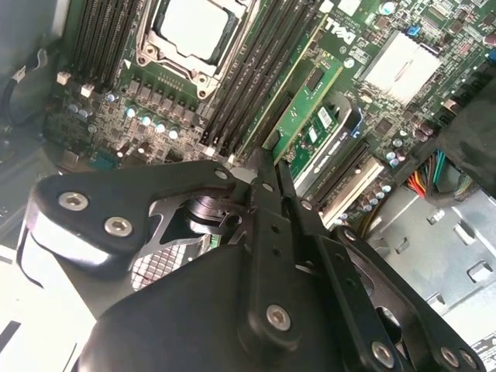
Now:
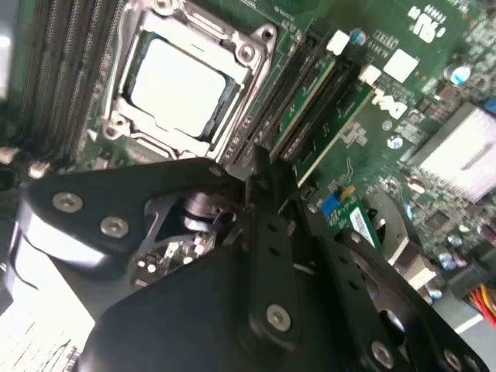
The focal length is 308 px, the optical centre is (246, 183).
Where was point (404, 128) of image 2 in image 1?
[354, 51]
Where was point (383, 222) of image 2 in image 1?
[338, 108]
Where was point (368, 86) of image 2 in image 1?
[325, 13]
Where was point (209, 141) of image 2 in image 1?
[216, 64]
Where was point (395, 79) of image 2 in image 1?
[346, 13]
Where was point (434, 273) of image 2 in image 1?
[382, 167]
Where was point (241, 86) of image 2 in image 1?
[239, 20]
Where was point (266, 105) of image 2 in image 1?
[257, 35]
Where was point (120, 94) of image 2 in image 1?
[151, 29]
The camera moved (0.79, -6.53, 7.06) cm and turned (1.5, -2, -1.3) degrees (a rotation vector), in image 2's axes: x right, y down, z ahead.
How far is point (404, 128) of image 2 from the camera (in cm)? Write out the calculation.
In image 1: (354, 51)
Lens distortion: small
With the camera's turn undone = (354, 51) rotated by (-1.5, 2, 1.3) degrees = (368, 61)
Shift in y = 61 - 128 = -67 px
Pixels from centre = 61 - 183 = -122 px
Depth = (focal length * move down - pixels from centre * move ahead) / shift = (308 * (-6.53) - (-122) * 7.06) / (-67) = (-2011.24 - (-861.32)) / (-67) = -1149.92 / (-67) = 17.2 cm
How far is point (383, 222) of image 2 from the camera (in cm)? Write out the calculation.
In image 1: (338, 108)
Lens distortion: small
With the camera's turn undone = (338, 108) rotated by (-1.5, 2, 1.3) degrees = (351, 118)
Shift in y = 118 - 222 = -104 px
Pixels from centre = 118 - 183 = -65 px
Depth = (focal length * move down - pixels from centre * move ahead) / shift = (308 * (-6.53) - (-65) * 7.06) / (-104) = (-2011.24 - (-458.9)) / (-104) = -1552.34 / (-104) = 14.9 cm
